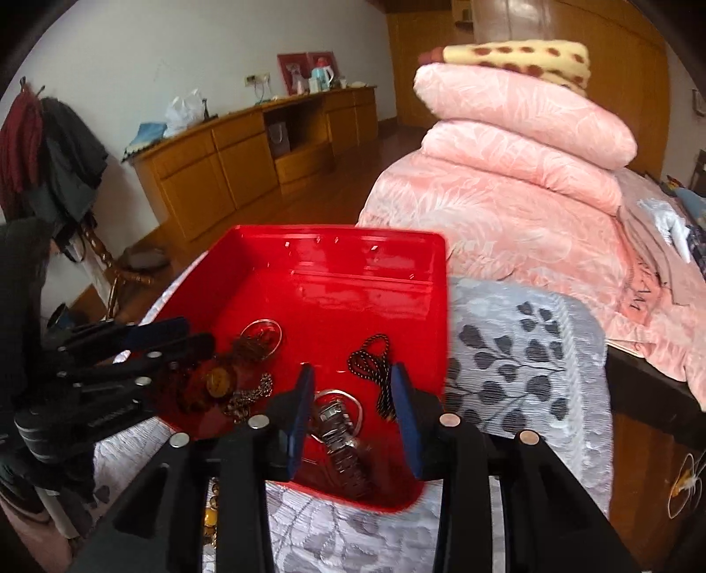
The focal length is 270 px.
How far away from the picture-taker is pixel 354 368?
0.738 ft

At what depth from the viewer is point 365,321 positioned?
0.857 ft

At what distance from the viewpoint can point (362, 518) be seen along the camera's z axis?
140mm

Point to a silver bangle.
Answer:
(265, 331)

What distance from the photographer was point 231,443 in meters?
0.063

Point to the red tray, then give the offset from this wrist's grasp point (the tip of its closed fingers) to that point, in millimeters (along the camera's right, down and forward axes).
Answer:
(344, 232), offset (-9, -105, 137)

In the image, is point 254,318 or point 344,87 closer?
point 254,318

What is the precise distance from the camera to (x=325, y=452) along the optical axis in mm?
176

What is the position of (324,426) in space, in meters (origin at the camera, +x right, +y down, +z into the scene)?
(-0.021, 0.092, 0.184)

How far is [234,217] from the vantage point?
4.848 ft

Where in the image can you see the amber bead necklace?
(216, 379)

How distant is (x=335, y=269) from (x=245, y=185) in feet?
4.912

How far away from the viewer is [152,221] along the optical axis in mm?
1408

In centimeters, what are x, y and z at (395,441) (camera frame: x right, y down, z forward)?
(3.1, 10.3, 17.7)

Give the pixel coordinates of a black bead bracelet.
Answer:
(375, 366)

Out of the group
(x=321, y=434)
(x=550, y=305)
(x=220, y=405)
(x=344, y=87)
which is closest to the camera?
(x=321, y=434)

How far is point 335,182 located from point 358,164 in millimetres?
393

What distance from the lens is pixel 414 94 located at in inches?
111.95

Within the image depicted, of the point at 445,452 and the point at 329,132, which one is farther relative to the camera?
the point at 329,132

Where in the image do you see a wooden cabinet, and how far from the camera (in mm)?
(247, 163), 1422 mm

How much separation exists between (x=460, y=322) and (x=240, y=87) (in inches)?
88.79

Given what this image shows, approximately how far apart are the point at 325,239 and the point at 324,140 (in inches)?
80.54

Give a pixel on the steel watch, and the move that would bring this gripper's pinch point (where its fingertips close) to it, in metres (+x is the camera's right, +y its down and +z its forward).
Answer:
(340, 423), offset (-0.010, 0.053, 0.054)
